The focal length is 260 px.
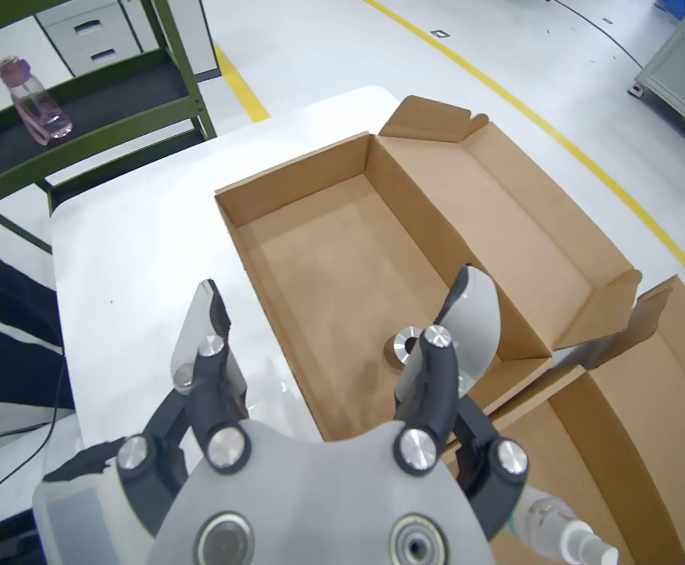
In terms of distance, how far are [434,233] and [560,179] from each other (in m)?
1.391

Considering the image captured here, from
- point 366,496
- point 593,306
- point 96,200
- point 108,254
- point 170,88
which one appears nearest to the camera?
point 366,496

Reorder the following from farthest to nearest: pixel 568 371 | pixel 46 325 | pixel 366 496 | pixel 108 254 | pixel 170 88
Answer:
1. pixel 170 88
2. pixel 46 325
3. pixel 108 254
4. pixel 568 371
5. pixel 366 496

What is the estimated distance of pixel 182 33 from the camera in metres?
1.311

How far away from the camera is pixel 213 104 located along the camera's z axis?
1.420 m

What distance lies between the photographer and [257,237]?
333 millimetres

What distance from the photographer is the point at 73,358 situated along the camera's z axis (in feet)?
0.937

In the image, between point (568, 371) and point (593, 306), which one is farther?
point (593, 306)

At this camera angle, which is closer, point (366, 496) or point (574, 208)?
point (366, 496)

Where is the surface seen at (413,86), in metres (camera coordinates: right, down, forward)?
(0.494, -1.109, 1.438)

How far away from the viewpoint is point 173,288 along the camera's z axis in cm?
31.6

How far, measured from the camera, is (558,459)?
23.4cm

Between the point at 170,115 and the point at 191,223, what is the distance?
565mm

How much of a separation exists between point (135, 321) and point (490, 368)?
0.411 meters

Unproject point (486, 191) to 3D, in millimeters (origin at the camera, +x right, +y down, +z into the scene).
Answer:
(221, -118, 348)

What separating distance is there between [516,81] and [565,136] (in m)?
0.507

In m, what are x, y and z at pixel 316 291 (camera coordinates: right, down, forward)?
(-0.017, 0.020, 0.305)

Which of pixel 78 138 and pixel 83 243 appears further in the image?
pixel 78 138

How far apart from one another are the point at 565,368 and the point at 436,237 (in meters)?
0.175

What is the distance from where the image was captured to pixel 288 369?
0.908 feet

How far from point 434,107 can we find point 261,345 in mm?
371

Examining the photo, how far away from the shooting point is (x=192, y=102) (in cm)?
69.2

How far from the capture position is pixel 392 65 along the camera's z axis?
1.526m
